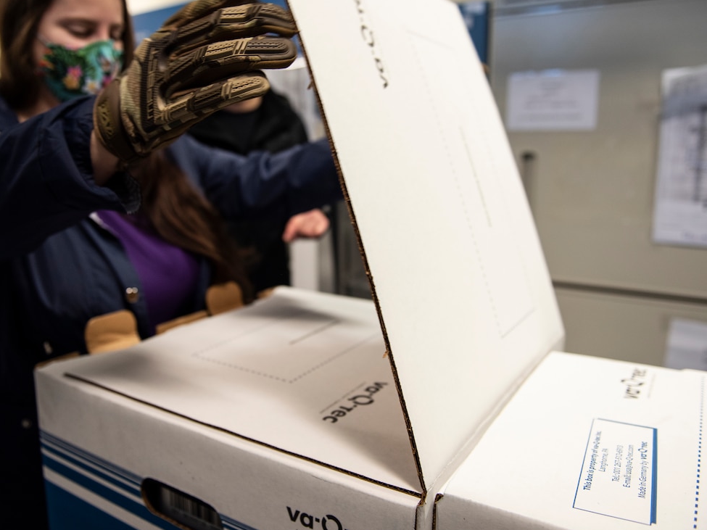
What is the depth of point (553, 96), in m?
1.592
